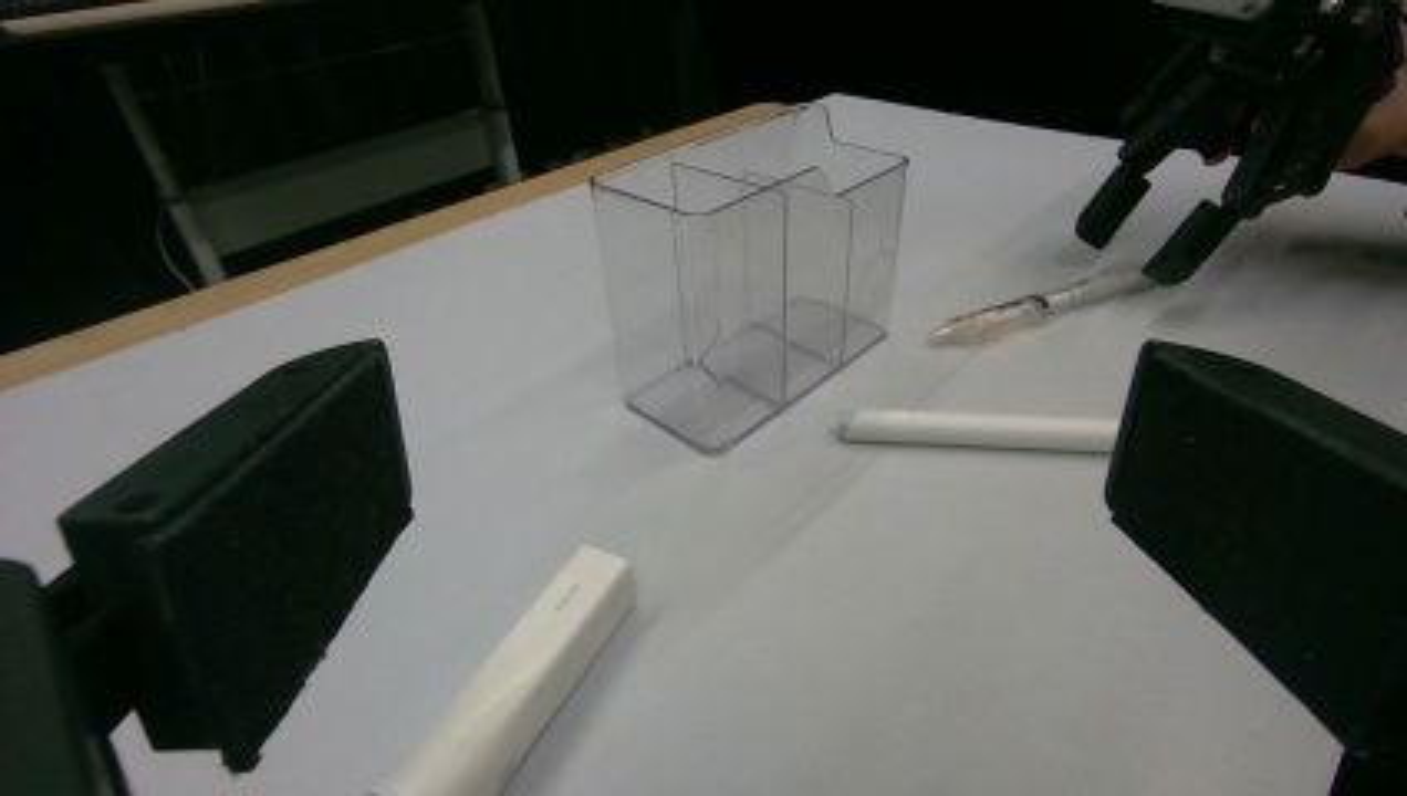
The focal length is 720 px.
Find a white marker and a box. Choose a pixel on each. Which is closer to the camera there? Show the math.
White marker: pixel (466, 757), depth ≈ 17.2 cm
Box: pixel (748, 220), depth ≈ 24.1 cm
Compare the depths: 17.2 < 24.1
Closer to the camera: white marker
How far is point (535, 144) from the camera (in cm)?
194.8
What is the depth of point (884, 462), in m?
0.281
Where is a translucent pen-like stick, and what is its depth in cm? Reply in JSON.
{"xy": [990, 323], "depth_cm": 34.6}
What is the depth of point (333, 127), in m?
1.626
